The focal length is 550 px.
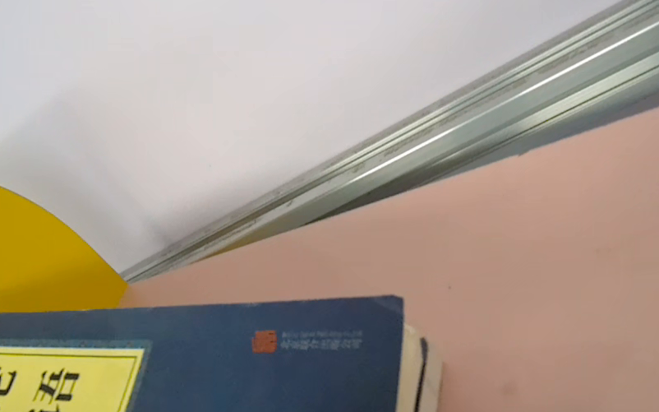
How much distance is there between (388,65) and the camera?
10.89 inches

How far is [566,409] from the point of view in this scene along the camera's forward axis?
0.124 metres

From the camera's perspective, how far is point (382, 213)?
220 mm

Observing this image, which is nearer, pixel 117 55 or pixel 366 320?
pixel 366 320

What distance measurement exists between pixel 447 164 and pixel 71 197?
0.210m

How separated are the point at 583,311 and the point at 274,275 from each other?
12.5 cm

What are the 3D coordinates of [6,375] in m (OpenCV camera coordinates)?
(-0.111, 0.055, 0.179)

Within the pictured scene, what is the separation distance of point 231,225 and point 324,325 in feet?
0.637

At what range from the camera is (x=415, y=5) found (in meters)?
0.262

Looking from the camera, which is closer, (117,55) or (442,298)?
(442,298)

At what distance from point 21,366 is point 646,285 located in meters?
0.189

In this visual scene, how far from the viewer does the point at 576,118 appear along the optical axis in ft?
0.848

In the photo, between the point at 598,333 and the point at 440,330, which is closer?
the point at 598,333

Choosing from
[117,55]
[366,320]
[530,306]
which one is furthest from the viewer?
[117,55]

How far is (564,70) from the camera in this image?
0.249 m

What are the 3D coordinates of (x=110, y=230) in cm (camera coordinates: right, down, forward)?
(-13.2, 1.5, 33.0)

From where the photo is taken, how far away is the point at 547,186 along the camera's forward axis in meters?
0.181

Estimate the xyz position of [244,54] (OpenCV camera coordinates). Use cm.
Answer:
(-4.1, -6.5, 27.4)

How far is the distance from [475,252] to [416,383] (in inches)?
2.27

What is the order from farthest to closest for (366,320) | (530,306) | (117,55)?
(117,55), (530,306), (366,320)

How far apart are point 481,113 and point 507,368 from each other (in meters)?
0.144

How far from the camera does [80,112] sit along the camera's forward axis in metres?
0.289

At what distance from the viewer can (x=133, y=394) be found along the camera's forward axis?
5.78 inches
